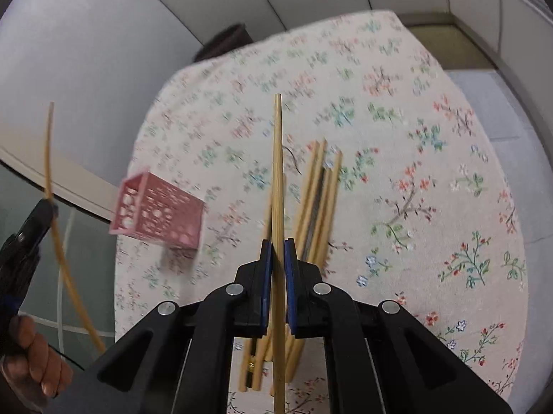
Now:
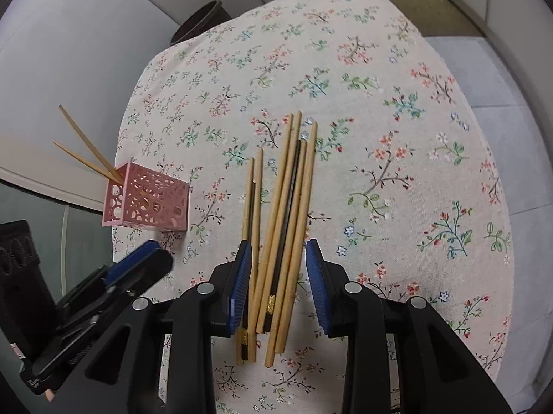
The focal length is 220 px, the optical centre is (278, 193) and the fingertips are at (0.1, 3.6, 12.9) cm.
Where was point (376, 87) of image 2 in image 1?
[400, 118]
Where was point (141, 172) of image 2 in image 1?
[157, 184]
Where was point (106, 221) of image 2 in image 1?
[114, 229]
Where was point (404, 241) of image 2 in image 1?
[425, 272]
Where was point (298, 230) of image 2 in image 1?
[318, 258]
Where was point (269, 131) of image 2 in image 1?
[293, 157]
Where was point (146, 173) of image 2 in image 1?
[162, 185]
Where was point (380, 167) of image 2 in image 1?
[403, 198]
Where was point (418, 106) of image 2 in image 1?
[440, 138]
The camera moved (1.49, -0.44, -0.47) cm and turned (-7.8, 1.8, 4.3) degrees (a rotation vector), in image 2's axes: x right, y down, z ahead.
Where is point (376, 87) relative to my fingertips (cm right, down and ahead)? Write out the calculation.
Match in image 1: (400, 118)
Lens distortion: too large to triangulate
Depth by eye ≈ 19.8 cm
Right of the camera ≈ 10.4 cm
Down from the camera ≈ -11.4 cm
From the fingertips = (right, down, depth) − fingertips = (10.4, -11.4, 19.8) − (0.1, 3.6, 12.9) = (10.3, -15.0, 6.9) cm
Between the fingers? no
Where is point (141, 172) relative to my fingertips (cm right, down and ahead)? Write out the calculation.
Match in image 1: (157, 184)
Lens distortion: too large to triangulate
Depth by eye ≈ 22.1 cm
Right of the camera ≈ -16.0 cm
Down from the camera ≈ -2.4 cm
From the fingertips = (right, down, depth) − fingertips = (-16.0, -2.4, 22.1) − (0.1, 3.6, 12.9) = (-16.1, -6.0, 9.2) cm
Between the fingers? no
